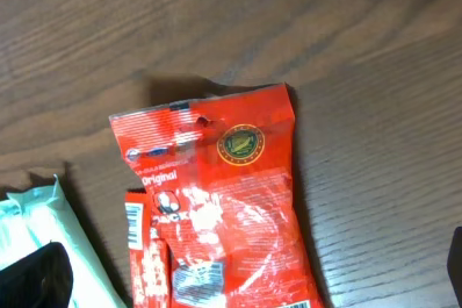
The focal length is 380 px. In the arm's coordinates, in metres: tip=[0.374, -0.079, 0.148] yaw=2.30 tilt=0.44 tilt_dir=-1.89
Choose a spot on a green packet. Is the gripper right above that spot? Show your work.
Green packet: at (29, 220)
Going straight down, the gripper lands at: (305, 171)
Offset right in the image ≈ -0.197 m
Offset up in the image ≈ -0.041 m
Image right, in the arm's axes = (cos(yaw), sin(yaw)) = (cos(2.30), sin(2.30)) = (-0.666, 0.746)
Image up, in the arm's axes = (-sin(yaw), cos(yaw)) = (-0.746, -0.666)
Move = offset right × image right + offset up × image up = -0.197 × (-0.666, 0.746) + (-0.041) × (-0.746, -0.666) = (0.162, -0.120) m
New position = tip + move = (0.374, -0.079) + (0.162, -0.120) = (0.536, -0.199) m
Distance to move = √(0.162² + (-0.120)²) = 0.202 m
Lined up (within 0.02 m)? 0.202 ≥ 0.02, so no
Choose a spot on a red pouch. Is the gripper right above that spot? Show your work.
Red pouch: at (204, 148)
Going straight down, the gripper lands at: (305, 171)
Offset right in the image ≈ -0.059 m
Offset up in the image ≈ 0.017 m
Image right, in the arm's axes = (cos(yaw), sin(yaw)) = (cos(2.30), sin(2.30)) = (-0.666, 0.746)
Image up, in the arm's axes = (-sin(yaw), cos(yaw)) = (-0.746, -0.666)
Move = offset right × image right + offset up × image up = -0.059 × (-0.666, 0.746) + 0.017 × (-0.746, -0.666) = (0.027, -0.055) m
New position = tip + move = (0.374, -0.079) + (0.027, -0.055) = (0.401, -0.134) m
Distance to move = √(0.027² + (-0.055)²) = 0.061 m
Lined up (within 0.02 m)? 0.061 ≥ 0.02, so no
